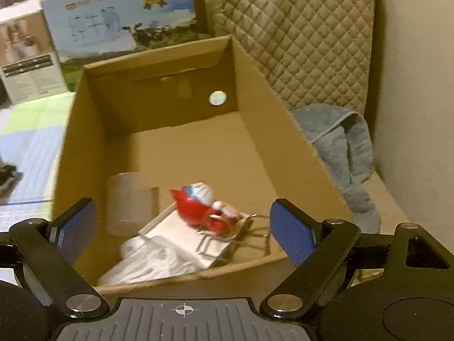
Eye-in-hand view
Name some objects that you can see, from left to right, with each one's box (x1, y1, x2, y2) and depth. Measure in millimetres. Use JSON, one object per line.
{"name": "open cardboard box", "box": [55, 37, 351, 295], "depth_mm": 522}
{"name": "clear plastic bag", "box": [98, 237, 201, 286], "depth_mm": 317}
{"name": "clear plastic container", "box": [106, 172, 158, 237], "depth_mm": 387}
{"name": "red and white toy", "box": [170, 182, 240, 237], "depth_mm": 346}
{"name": "gray blue towel", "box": [292, 103, 380, 233], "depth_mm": 761}

